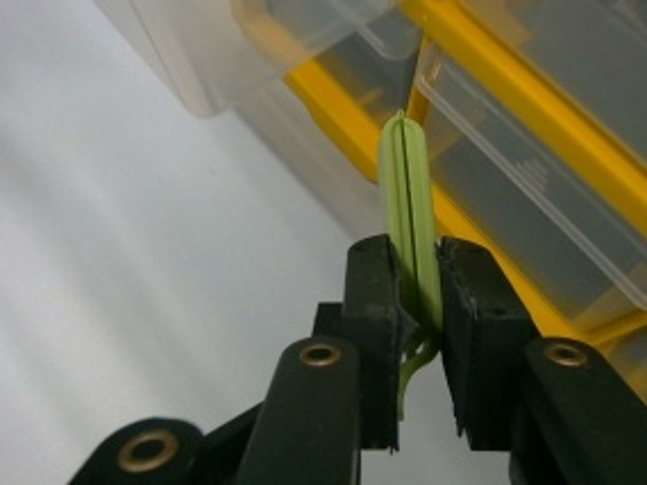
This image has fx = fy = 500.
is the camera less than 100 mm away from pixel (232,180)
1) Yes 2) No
2
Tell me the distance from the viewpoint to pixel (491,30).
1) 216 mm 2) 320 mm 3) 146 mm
3
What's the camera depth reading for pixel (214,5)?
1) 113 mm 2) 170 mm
1
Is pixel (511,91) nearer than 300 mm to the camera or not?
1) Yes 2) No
1
